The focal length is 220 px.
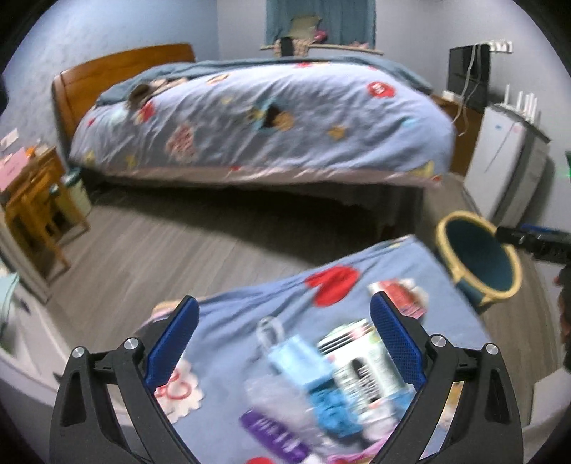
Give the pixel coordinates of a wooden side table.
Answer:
[32, 200]

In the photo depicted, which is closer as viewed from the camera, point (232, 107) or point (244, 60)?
point (232, 107)

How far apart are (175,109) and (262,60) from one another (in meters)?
0.399

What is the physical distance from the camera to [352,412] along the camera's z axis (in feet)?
0.583

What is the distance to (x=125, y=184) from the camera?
1.005 meters

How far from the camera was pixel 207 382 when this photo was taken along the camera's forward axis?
8.98 inches

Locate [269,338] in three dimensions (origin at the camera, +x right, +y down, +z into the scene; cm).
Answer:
(-2.3, 14.2, 27.9)

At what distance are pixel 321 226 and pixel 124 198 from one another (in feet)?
3.583

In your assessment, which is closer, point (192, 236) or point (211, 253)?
point (211, 253)

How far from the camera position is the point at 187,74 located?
0.806 meters

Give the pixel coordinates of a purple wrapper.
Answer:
(271,435)

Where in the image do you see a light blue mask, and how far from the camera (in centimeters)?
(300, 361), 23.6 centimeters

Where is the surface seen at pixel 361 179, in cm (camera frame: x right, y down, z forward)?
(17.7, -13.2, 48.1)

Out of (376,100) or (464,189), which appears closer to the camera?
(376,100)

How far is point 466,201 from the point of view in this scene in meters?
0.925

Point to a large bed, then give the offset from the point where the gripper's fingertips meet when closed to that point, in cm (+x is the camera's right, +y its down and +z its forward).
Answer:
(264, 118), offset (-5.9, -36.6, 42.5)

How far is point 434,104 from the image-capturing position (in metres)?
0.413

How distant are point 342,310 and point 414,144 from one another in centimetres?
37.2

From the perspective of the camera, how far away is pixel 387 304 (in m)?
0.091

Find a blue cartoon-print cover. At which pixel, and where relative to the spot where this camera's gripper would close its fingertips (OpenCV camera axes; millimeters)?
(250,321), offset (-50, 87, 160)

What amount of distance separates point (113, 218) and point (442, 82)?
11.618ft

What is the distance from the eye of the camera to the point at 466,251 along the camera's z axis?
18.18 inches

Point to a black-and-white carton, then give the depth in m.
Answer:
(360, 361), 0.232 m
